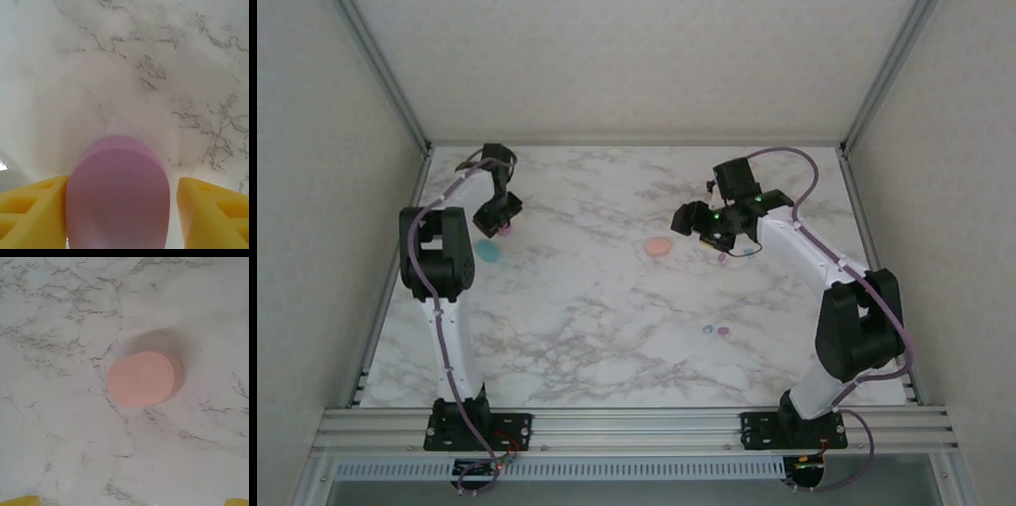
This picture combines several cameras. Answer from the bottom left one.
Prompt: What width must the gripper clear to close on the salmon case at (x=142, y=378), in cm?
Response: 4.0 cm wide.

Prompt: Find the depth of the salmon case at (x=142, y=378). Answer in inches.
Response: Close to 8.2 in.

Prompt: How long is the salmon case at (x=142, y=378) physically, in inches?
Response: It measures roughly 2.4 in.

